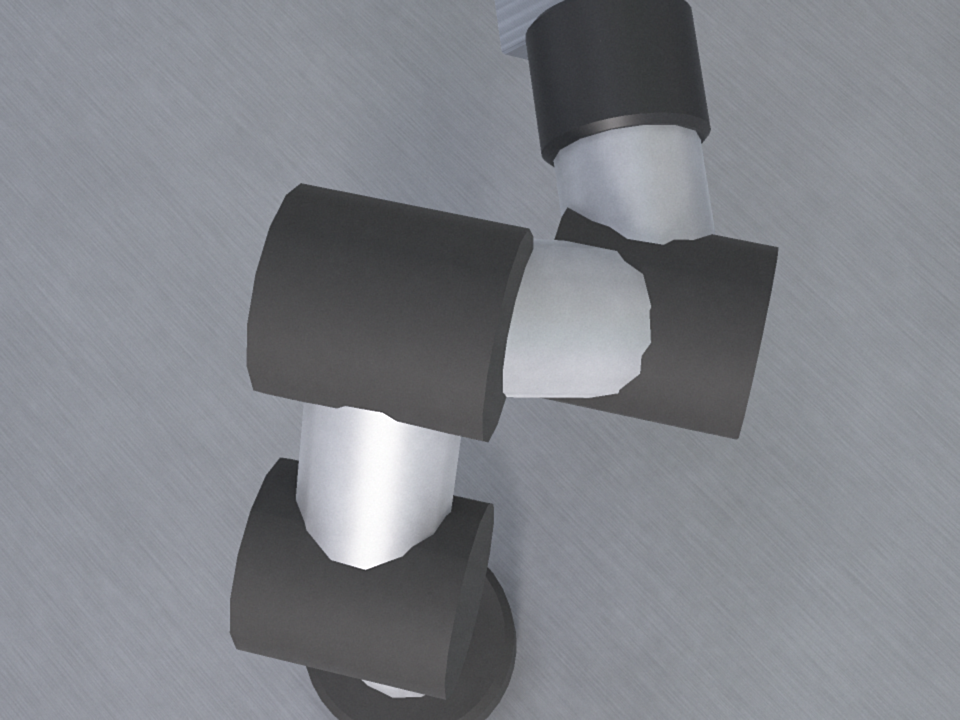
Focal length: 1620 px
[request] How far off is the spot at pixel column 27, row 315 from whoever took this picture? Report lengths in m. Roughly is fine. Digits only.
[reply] 0.85
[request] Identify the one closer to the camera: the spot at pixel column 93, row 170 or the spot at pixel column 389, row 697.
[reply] spot at pixel column 389, row 697
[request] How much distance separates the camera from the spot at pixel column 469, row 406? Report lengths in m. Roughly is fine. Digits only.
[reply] 0.53
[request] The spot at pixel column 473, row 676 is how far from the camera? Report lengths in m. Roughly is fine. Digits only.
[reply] 0.74
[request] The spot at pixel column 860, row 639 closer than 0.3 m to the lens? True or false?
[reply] false
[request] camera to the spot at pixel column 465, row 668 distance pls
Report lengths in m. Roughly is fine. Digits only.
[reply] 0.74
